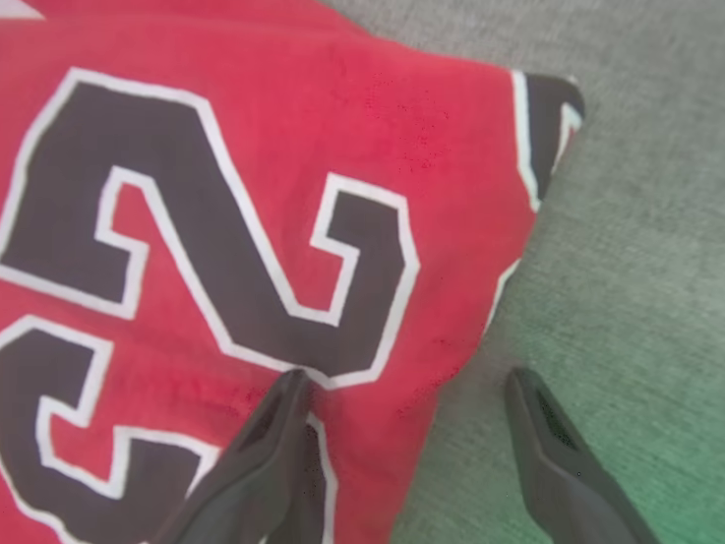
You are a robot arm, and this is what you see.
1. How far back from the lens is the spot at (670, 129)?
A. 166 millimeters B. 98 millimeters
B
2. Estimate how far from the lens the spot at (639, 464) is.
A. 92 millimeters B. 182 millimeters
A
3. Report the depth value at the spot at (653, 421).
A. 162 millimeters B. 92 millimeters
B
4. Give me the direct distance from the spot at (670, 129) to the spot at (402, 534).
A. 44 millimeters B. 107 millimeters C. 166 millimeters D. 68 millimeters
B
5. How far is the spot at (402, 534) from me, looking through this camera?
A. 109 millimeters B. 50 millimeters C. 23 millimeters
A
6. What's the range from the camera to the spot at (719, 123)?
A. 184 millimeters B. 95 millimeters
B
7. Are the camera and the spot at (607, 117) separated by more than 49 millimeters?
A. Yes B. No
A
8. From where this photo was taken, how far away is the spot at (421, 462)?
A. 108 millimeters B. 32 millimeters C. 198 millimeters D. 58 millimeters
A
